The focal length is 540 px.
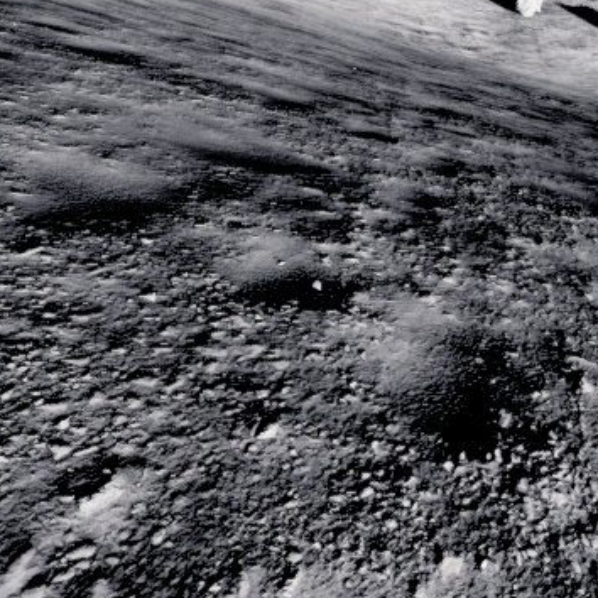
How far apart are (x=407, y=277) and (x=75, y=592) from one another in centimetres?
239

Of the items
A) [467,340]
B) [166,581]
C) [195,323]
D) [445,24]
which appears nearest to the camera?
[166,581]

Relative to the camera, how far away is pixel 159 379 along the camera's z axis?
2098 millimetres

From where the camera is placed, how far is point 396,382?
2.40 m

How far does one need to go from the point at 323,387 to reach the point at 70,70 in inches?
179

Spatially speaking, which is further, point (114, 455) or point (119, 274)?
point (119, 274)

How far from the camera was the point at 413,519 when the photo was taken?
181cm

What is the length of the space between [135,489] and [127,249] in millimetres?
1409

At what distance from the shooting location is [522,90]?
18.6 m

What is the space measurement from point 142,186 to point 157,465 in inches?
84.1

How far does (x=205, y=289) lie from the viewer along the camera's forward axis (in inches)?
105

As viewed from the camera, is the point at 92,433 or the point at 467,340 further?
the point at 467,340

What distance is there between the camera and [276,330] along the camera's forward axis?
253 centimetres

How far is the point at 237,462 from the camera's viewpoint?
1.86 m

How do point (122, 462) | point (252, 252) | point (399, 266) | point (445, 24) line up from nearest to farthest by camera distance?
point (122, 462) → point (252, 252) → point (399, 266) → point (445, 24)

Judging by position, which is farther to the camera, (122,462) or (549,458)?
(549,458)

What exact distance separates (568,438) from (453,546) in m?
0.93

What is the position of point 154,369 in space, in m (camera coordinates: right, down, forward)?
(-0.53, 0.25, 2.13)

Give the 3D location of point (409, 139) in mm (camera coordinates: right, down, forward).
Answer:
(1456, -2092, 6765)

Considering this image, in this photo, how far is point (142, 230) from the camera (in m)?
2.99

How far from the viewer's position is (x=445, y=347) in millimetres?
2745

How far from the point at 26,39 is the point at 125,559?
5.90 m

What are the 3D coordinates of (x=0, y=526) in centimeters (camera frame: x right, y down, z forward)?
(-74, 57, 153)
